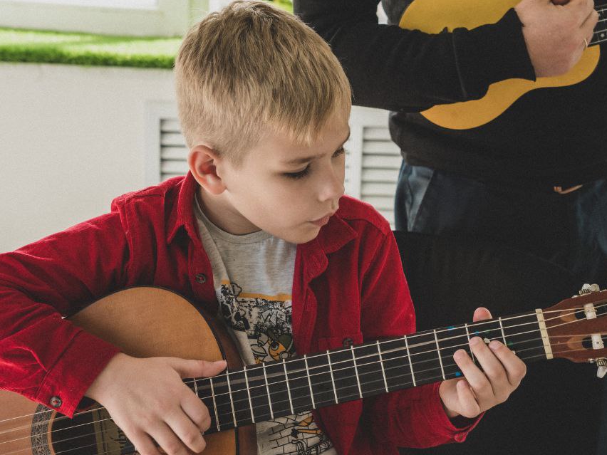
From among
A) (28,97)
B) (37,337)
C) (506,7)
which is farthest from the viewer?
(28,97)

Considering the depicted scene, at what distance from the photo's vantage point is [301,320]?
1.11 metres

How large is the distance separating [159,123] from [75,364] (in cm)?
127

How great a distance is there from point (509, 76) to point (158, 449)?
2.58 ft

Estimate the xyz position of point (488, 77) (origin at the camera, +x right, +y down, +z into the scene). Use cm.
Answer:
(30, -24, 115)

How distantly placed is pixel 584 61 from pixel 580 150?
16 cm

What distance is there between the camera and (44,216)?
86.7 inches

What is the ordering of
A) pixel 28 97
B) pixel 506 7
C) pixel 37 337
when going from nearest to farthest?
pixel 37 337 < pixel 506 7 < pixel 28 97

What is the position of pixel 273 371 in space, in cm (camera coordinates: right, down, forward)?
(-4, 21, 102)

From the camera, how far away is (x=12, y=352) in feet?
3.29

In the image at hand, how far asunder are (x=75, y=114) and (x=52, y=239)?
3.66 feet

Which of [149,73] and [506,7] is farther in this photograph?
[149,73]

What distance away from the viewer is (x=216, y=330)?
1.05m

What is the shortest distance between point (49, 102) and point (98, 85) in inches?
6.1

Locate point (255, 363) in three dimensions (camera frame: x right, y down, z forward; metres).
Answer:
(-0.07, 0.21, 1.11)

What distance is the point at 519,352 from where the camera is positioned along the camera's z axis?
0.93 m

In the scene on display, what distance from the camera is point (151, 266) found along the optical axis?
115 cm

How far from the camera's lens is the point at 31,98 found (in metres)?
2.11

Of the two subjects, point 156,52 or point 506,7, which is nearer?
point 506,7

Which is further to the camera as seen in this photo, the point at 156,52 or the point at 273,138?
the point at 156,52

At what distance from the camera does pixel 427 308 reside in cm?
132

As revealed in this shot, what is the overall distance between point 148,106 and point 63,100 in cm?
25

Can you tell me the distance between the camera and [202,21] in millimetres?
1125
